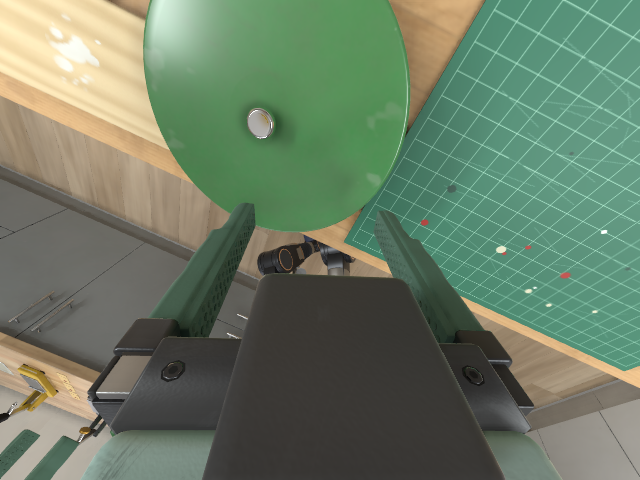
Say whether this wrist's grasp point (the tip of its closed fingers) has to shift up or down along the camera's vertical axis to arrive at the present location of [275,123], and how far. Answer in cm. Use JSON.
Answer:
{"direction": "up", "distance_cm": 6.6}

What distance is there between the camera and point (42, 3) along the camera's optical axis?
0.791ft

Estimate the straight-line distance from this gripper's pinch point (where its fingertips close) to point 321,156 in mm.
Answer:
54

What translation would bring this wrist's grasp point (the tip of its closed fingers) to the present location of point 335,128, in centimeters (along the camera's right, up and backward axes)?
(1.4, 6.5, -0.9)

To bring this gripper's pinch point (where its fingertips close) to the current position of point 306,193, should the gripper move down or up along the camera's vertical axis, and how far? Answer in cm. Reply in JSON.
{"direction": "up", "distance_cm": 2.5}

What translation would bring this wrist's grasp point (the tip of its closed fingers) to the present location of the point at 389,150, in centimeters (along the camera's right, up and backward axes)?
(5.3, 5.0, -1.1)

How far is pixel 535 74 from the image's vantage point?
20.2 cm

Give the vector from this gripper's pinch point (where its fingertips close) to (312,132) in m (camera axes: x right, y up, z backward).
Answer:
(-0.003, 0.064, -0.013)

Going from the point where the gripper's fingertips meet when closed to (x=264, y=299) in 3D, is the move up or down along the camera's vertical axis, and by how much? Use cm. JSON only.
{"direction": "down", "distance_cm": 2.5}

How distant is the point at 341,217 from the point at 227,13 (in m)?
0.16

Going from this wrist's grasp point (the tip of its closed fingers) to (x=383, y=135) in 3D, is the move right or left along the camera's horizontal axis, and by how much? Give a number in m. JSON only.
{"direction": "right", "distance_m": 0.047}

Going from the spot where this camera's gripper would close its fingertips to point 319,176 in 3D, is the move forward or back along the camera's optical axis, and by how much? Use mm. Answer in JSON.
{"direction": "forward", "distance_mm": 32}

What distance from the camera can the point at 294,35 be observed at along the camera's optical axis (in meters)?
0.15

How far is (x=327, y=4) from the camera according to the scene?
142 mm

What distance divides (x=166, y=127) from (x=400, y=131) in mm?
186

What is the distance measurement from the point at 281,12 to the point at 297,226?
0.15 metres

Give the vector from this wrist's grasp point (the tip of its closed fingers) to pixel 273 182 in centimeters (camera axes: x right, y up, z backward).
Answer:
(-3.7, 3.4, -4.3)

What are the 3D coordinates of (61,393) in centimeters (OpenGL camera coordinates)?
(-119.8, -71.1, -115.1)

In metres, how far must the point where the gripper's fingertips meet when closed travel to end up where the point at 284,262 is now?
0.82

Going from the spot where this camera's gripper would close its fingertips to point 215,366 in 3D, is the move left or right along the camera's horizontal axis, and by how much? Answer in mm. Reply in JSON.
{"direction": "left", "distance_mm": 21}
